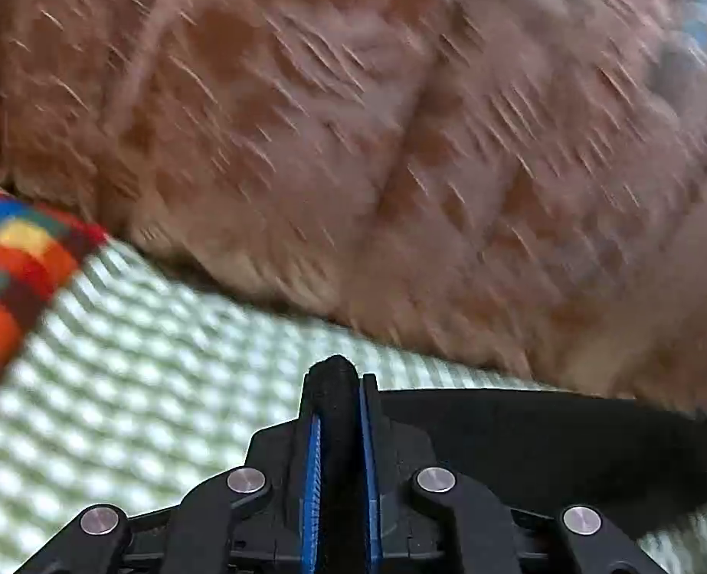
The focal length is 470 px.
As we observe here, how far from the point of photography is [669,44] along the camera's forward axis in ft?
1.01

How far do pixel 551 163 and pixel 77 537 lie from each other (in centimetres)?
41.0

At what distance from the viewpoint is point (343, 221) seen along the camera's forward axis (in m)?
0.41

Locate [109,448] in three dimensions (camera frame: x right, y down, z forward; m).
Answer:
(-0.167, 0.113, 0.281)

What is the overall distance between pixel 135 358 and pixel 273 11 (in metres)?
0.29

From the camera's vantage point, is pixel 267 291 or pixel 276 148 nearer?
pixel 276 148

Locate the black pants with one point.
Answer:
(532,428)

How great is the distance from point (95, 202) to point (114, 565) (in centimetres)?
45.6

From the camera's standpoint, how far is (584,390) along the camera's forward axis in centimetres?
56.5

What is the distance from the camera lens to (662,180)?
38.1cm

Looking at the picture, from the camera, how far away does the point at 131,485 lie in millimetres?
266

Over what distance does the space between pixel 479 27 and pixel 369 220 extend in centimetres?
19.1

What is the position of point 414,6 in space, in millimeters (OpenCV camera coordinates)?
(47, -208, 305)

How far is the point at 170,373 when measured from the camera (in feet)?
1.19

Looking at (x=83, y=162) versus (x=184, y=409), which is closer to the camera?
(x=184, y=409)

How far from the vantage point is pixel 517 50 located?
1.071ft

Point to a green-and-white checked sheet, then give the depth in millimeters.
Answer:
(126, 397), 324 millimeters

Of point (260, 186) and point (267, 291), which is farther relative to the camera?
point (267, 291)

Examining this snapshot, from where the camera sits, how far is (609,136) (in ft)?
1.17

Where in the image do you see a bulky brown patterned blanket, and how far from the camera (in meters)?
[340,30], 0.312 meters
